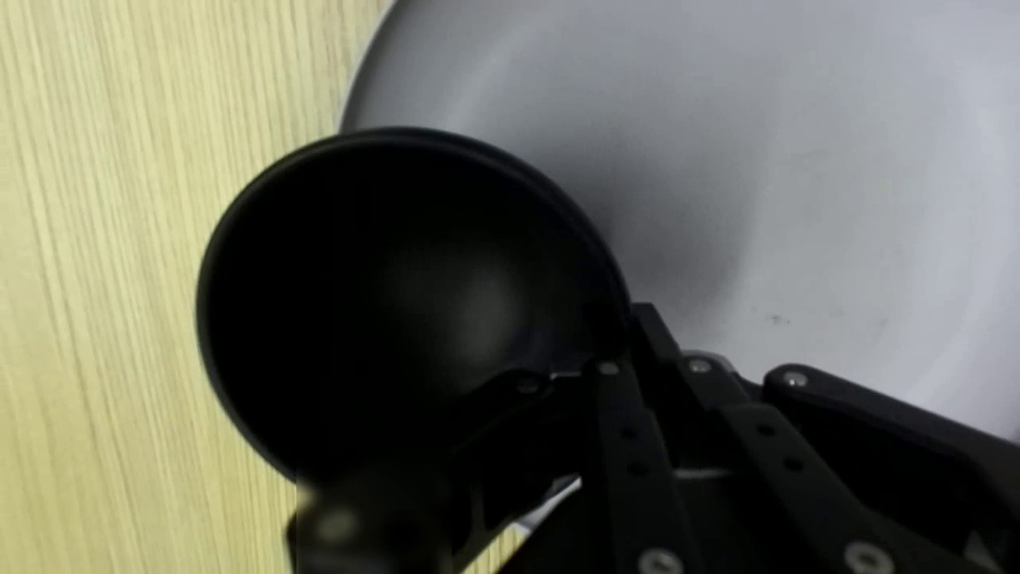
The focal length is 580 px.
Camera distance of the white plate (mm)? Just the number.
198

